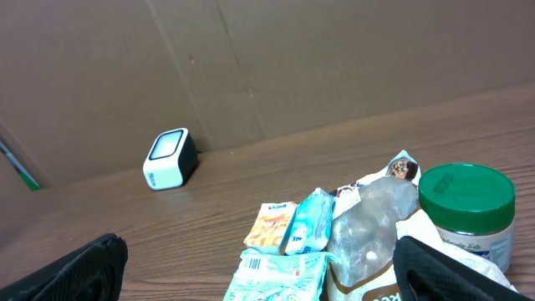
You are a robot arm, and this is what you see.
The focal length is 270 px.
**The green-lidded jar lands on which side, right or left, if the image is flipped side-to-side?**
left

**Which side of the teal packet at column 313, row 220 is the inner side, facing the green-lidded jar, in the image, left or right?**
right

**Tap the white barcode scanner on its side farthest from the teal packet at column 313, row 220. Does it scoot right or left as the camera sees it?**
right

**To group a napkin with the white barcode scanner, which side of the photo, right or left, should it be placed on?**
left

**If paint floods the photo upward from the bottom, does the teal packet at column 313, row 220 stay clear of it longer than the white barcode scanner?**
no

**Flicking between left and right images of a stereo camera here, which would appear to jump less: the teal packet at column 313, row 220 or the white barcode scanner?**
the white barcode scanner

